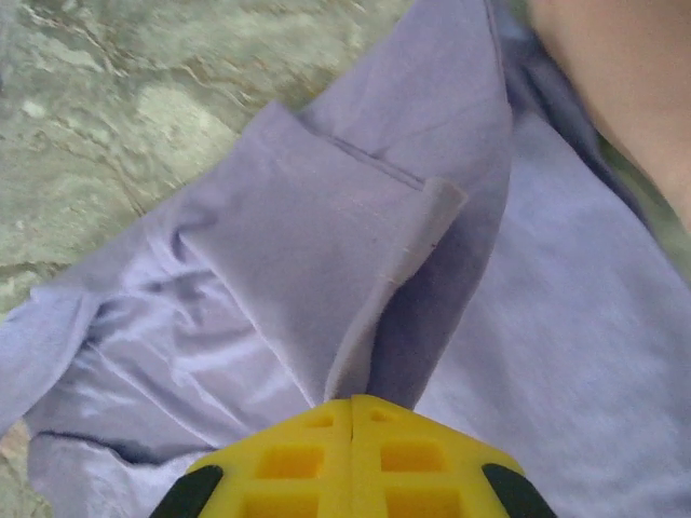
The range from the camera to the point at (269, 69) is 9.5 inches.
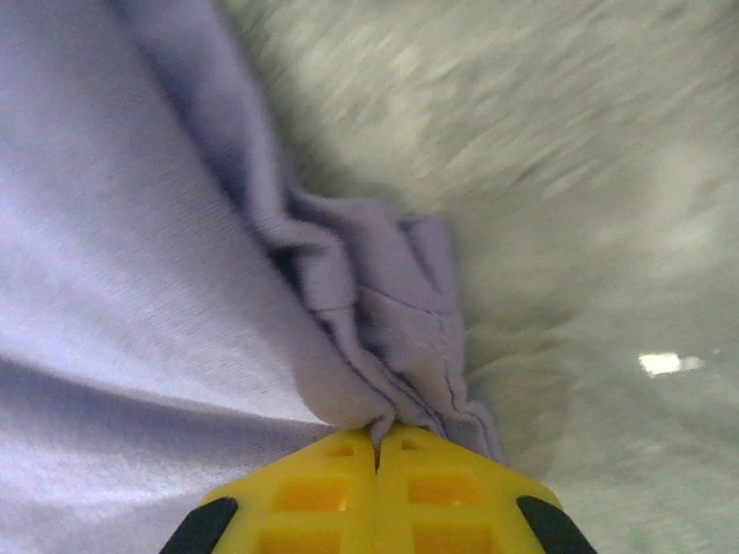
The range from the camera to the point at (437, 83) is 2.8 inches.
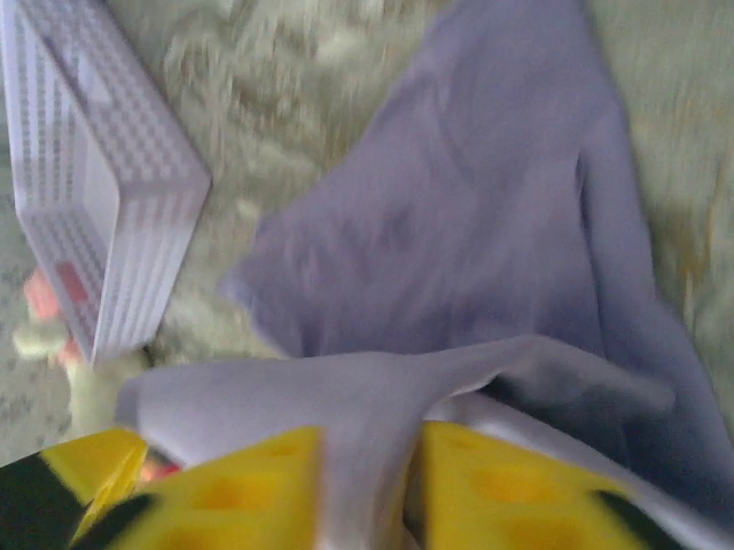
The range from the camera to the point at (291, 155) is 12.0 inches.
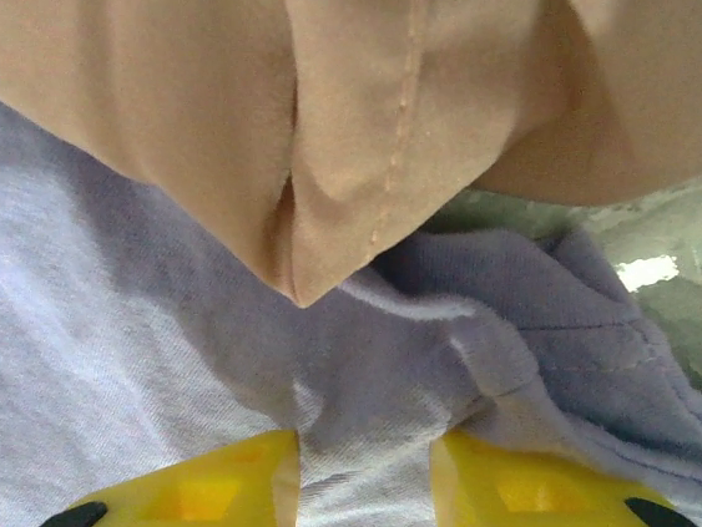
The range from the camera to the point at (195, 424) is 3.7 inches.
